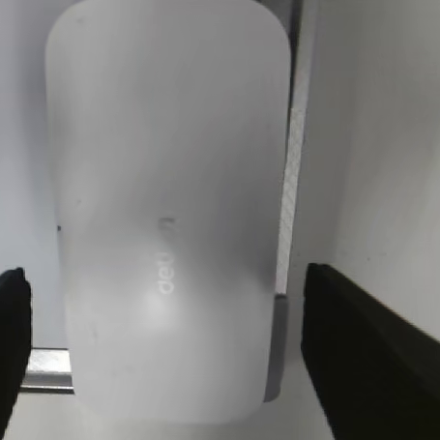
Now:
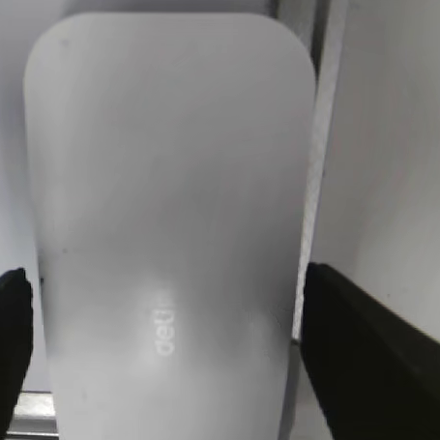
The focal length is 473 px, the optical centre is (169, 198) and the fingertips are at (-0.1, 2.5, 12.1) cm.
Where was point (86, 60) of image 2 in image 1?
[100, 34]
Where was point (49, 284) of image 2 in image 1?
[65, 231]
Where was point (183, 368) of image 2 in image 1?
[182, 311]
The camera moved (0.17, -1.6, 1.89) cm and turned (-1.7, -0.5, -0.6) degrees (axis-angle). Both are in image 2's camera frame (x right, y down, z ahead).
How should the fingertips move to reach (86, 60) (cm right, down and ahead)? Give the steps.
Same point in image 1: (100, 34)
Lens distortion: small
Corrected for the turn = (100, 34) rotated by (1.7, 0.5, 0.6) degrees = (105, 18)
Parallax in y = 18 - 60 = -42 px
Pixels from centre = 18 - 198 = -180 px
Depth = (focal length * move down - pixels from centre * move ahead) / parallax = (473 * (-1.6) - (-180) * 1.89) / (-42) = (-756.8 - (-340.2)) / (-42) = -416.6 / (-42) = 9.9 cm
Right of the camera = (x - centre x) * depth / focal length = (86 - 169) * 9.9 / 473 = -1.7 cm
Down from the camera = (y - centre y) * depth / focal length = (60 - 198) * 9.9 / 473 = -2.9 cm
Offset = (right, down, depth) - fingertips = (-1.7, -2.9, 9.9) - (-0.1, 2.5, 12.1) = (-1.6, -5.4, -2.2) cm
Is that point where the fingertips would close? no
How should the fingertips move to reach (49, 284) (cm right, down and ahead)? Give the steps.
Same point in image 1: (65, 231)
Lens distortion: small
Corrected for the turn = (65, 231) rotated by (1.7, 0.5, 0.6) degrees = (69, 216)
Parallax in y = 216 - 284 = -68 px
Pixels from centre = 216 - 198 = 18 px
Depth = (focal length * move down - pixels from centre * move ahead) / parallax = (473 * (-1.6) - 18 * 1.89) / (-68) = (-756.8 - 34.02) / (-68) = -790.82 / (-68) = 11.6 cm
Right of the camera = (x - centre x) * depth / focal length = (49 - 169) * 11.6 / 473 = -2.9 cm
Down from the camera = (y - centre y) * depth / focal length = (284 - 198) * 11.6 / 473 = 2.1 cm
Offset = (right, down, depth) - fingertips = (-2.9, 2.1, 11.6) - (-0.1, 2.5, 12.1) = (-2.8, -0.4, -0.5) cm
Is that point where the fingertips would close? maybe
